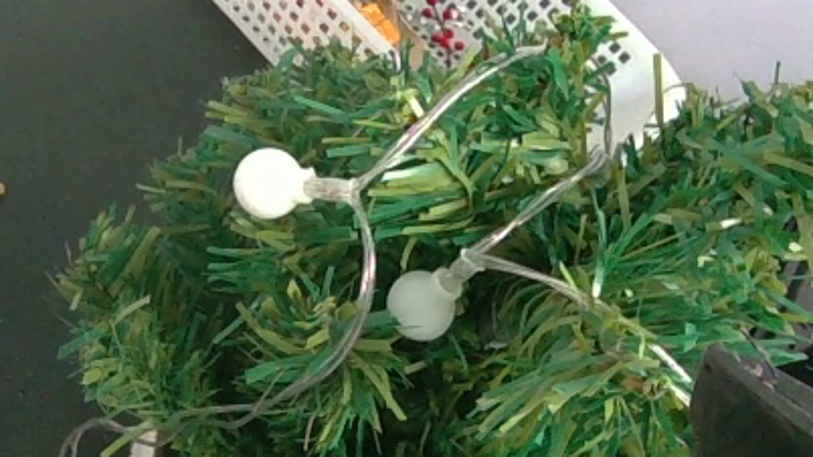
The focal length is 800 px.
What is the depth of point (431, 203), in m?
0.177
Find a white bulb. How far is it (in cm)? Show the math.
Position in the image: (272, 178)
Edge pixels: (251, 215), (292, 157)
Size in pixels = √((292 − 251)² + (215 − 157)²) = 71 px
Real size ≈ 1.5 cm
Depth = focal length × real size ÷ size in pixels = 800 × 1.5 ÷ 71 = 16.9 cm
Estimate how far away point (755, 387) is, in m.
0.083
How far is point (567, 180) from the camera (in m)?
0.174
